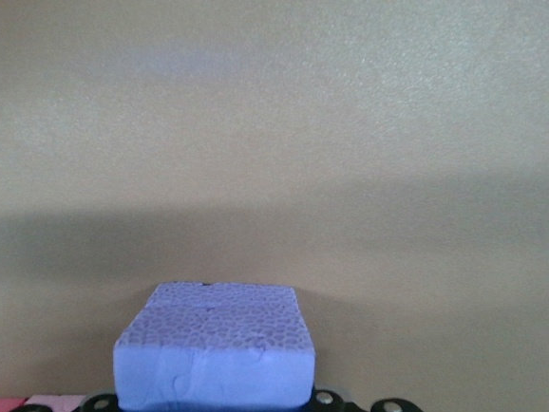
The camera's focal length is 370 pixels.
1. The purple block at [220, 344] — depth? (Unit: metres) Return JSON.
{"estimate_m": 0.102}
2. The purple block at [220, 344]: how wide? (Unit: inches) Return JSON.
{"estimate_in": 2.1}
